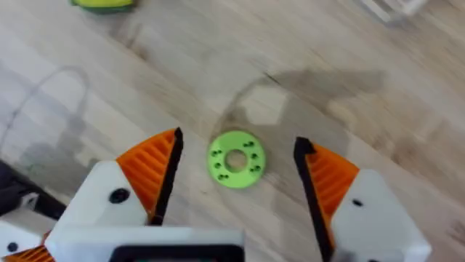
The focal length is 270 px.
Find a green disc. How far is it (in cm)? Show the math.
Pixel: (235, 140)
Edge pixels: (208, 159), (265, 159)
Size in pixels = 265 - 208 = 57 px
Real size ≈ 8.7 cm
Distance = focal length × real size / size in pixels = 270 × 8.7 / 57 = 41.2 cm
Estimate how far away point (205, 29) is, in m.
0.40
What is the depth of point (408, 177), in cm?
39.3
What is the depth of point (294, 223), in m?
0.42
